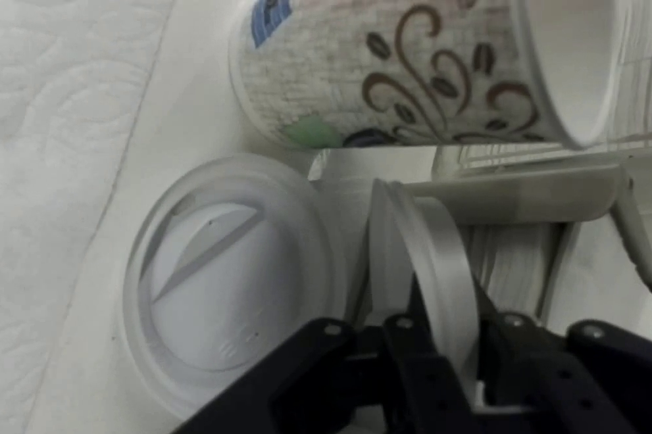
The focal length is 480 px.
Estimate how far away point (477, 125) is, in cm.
12.6
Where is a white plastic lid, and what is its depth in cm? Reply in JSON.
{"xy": [235, 271], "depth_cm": 17.4}
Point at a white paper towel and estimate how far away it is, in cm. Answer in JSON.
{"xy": [43, 61], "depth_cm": 12.7}
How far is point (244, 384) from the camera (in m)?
0.102
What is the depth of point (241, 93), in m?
0.170
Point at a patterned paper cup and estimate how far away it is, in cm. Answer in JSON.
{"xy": [364, 73], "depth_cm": 12.9}
